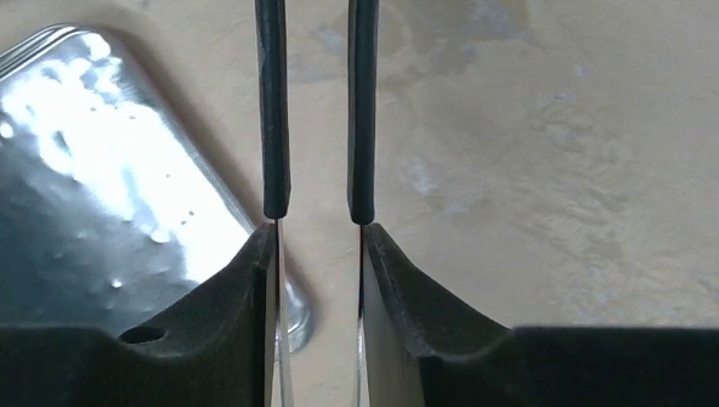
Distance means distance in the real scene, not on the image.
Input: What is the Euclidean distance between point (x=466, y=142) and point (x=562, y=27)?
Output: They're about 6.3 centimeters apart.
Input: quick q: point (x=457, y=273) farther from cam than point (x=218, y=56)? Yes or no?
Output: Yes.
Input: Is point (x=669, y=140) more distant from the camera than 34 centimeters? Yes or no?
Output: No.
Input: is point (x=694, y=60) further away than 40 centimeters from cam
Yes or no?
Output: No.
